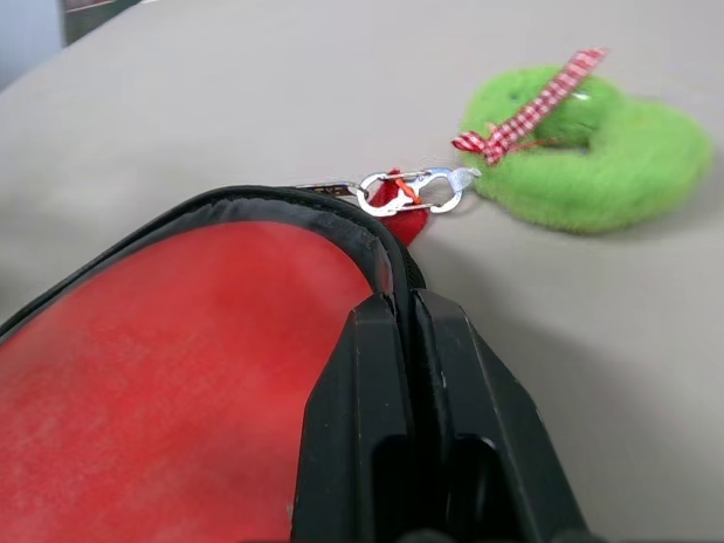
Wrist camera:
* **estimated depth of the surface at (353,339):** 73 millimeters
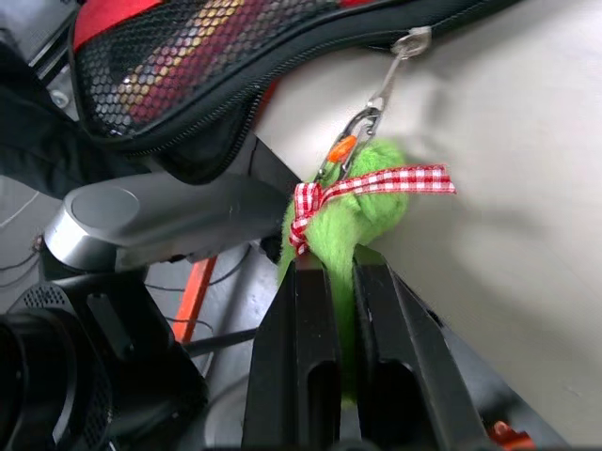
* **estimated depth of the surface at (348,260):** 82 millimeters
